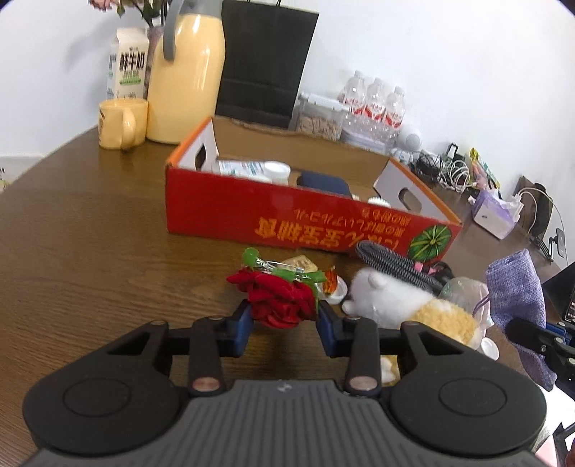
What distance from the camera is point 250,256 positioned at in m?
0.154

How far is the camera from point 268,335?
18.7 centimetres

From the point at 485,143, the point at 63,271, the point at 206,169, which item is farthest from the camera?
the point at 485,143

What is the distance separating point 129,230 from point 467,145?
1.010 m

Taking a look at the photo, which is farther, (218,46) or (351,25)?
(351,25)

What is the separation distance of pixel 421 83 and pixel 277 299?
81.3cm

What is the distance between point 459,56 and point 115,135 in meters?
0.951

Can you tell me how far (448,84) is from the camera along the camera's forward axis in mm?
628

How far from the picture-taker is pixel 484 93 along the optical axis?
2.083ft

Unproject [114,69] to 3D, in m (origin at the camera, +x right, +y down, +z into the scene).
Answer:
(-0.359, -0.356, 0.390)

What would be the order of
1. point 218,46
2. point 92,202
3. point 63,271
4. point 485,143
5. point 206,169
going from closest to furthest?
point 63,271
point 92,202
point 206,169
point 218,46
point 485,143

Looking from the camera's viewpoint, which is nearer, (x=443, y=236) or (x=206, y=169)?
(x=443, y=236)

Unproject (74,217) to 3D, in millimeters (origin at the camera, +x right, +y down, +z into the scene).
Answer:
(-232, -25, 227)

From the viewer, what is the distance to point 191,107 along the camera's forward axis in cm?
41.8

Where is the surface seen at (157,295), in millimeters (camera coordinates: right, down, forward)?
(-99, 43, 187)

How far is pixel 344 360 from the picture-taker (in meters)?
0.183

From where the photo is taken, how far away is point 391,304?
0.604 ft

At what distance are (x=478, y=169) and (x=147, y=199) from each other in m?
0.977

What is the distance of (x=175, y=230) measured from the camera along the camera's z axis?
9.66 inches

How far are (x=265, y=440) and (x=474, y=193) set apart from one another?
96.4 centimetres

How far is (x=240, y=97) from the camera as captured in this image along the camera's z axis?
53.9cm

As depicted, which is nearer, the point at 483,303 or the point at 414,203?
the point at 483,303

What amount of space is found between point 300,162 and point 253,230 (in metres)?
0.239
